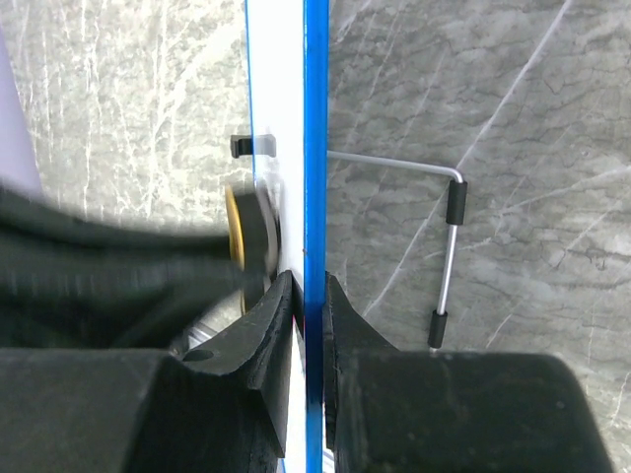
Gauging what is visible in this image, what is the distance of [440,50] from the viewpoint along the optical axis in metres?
0.219

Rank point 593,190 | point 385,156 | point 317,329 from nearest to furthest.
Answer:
point 317,329 → point 593,190 → point 385,156

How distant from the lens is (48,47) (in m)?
0.476

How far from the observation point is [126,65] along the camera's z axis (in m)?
0.394

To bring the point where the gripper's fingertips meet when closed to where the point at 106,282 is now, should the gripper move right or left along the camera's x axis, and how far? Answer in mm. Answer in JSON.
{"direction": "left", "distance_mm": 81}

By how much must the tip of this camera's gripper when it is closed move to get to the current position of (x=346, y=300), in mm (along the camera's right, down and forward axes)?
(12, 1, -36)

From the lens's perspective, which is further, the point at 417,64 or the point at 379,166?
the point at 379,166

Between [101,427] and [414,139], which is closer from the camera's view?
[101,427]

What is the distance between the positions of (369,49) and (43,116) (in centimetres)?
52.3

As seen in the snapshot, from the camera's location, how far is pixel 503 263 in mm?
235

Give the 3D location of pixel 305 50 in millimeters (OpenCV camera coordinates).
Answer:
(-4, -45, 94)

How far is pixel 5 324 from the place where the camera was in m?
0.134

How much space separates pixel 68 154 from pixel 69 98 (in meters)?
0.085

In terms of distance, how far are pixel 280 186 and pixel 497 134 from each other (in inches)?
5.23

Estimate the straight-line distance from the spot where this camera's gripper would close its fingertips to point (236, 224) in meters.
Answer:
0.043

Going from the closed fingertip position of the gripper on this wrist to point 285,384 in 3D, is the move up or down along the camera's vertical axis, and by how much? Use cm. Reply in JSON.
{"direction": "down", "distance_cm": 2.5}

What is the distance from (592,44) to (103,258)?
0.238 metres

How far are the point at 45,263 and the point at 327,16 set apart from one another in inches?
5.02

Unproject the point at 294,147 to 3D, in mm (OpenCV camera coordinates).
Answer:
(-9, -27, 118)

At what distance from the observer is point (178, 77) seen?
0.353 meters

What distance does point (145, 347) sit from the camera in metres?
0.181

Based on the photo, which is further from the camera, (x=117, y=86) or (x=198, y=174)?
(x=117, y=86)

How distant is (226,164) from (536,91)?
0.822 ft

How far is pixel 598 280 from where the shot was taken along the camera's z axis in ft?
0.682

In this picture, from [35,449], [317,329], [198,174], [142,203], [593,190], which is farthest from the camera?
[142,203]

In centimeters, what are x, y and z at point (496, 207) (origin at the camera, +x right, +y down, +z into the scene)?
(10.2, -1.6, 22.7)

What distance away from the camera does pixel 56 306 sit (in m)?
0.149
